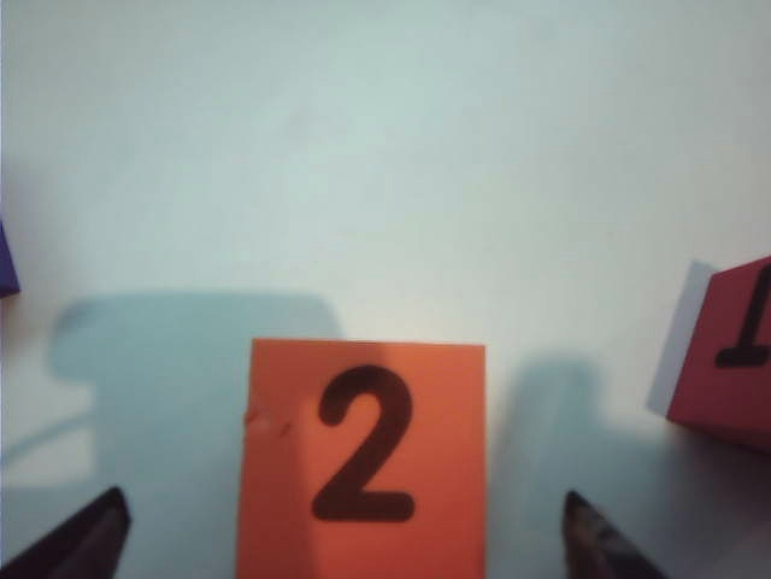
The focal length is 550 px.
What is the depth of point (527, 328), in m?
0.171
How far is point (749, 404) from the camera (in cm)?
13.5
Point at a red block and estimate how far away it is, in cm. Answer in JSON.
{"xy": [721, 398], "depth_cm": 14.7}
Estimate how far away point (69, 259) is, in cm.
16.6
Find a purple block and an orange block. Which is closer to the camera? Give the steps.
Purple block: at (9, 282), depth ≈ 16.0 cm
Orange block: at (363, 477), depth ≈ 11.2 cm
Comparison: 11.2 < 16.0
Closer: orange block
